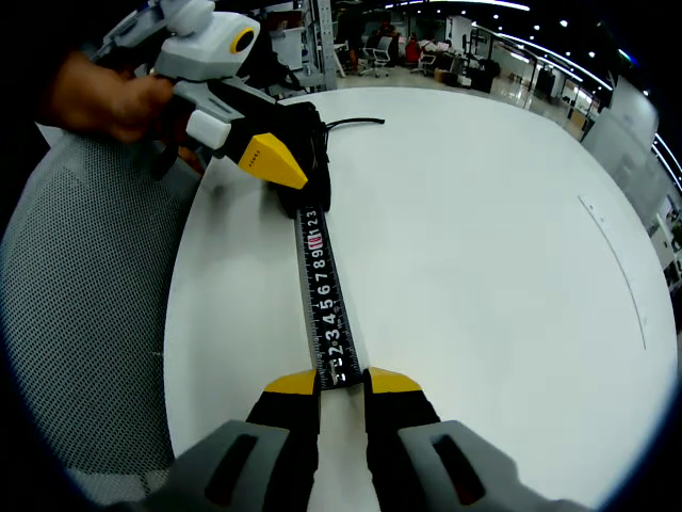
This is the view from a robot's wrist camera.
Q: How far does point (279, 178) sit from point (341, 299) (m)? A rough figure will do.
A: 0.09 m.
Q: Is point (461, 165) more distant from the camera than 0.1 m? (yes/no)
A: Yes.
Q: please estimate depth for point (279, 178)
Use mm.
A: 143 mm.
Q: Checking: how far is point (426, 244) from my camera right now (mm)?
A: 172 mm.
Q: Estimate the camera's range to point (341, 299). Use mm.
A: 135 mm.
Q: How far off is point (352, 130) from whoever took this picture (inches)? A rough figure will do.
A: 11 in.
